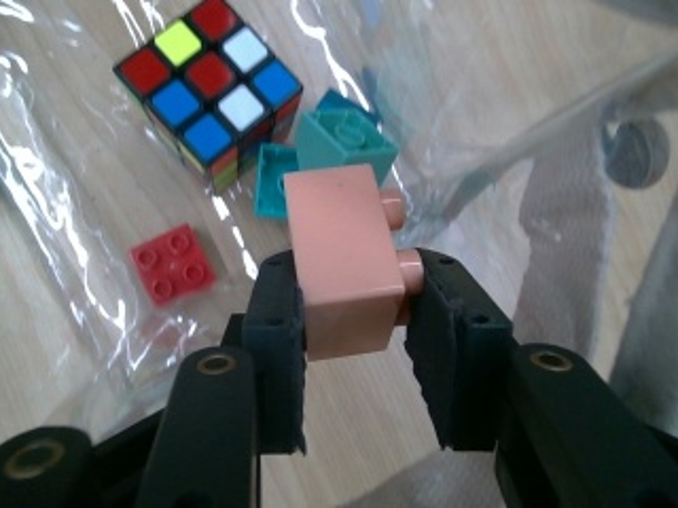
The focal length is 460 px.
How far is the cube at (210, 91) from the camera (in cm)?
19.4
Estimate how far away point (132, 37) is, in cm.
24.1
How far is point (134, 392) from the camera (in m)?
0.230
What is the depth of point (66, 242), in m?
0.230
